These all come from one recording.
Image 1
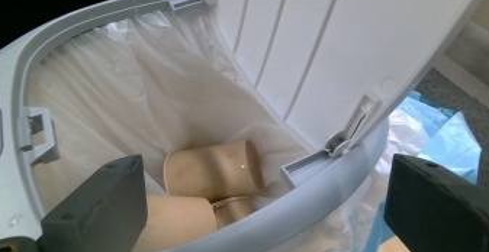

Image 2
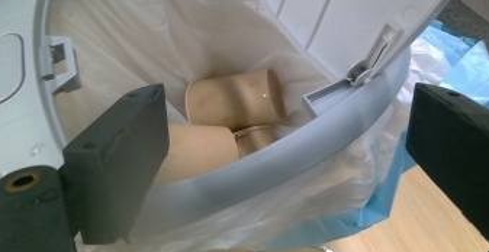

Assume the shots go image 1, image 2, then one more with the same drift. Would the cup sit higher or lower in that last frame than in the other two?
higher
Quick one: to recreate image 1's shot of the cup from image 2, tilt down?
no
